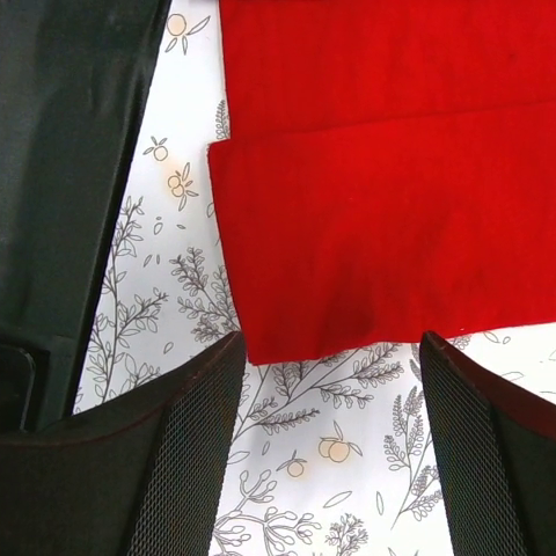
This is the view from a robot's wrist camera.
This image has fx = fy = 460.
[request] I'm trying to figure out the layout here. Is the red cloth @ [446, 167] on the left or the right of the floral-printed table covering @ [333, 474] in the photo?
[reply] right
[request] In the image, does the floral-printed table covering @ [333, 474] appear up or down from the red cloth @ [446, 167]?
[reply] down
